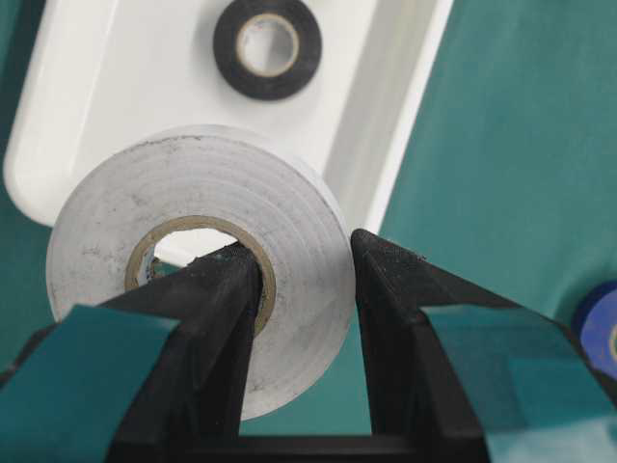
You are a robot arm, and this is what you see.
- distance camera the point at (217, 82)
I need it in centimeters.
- I'd estimate 39.6 cm.
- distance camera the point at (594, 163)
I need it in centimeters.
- I'd estimate 40.2 cm.
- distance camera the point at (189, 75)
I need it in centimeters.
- I'd estimate 39.6 cm.
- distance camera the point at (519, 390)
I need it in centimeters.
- I'd estimate 7.6 cm.
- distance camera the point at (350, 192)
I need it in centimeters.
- I'd estimate 39.7 cm.
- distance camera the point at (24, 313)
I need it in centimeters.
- I'd estimate 41.4 cm.
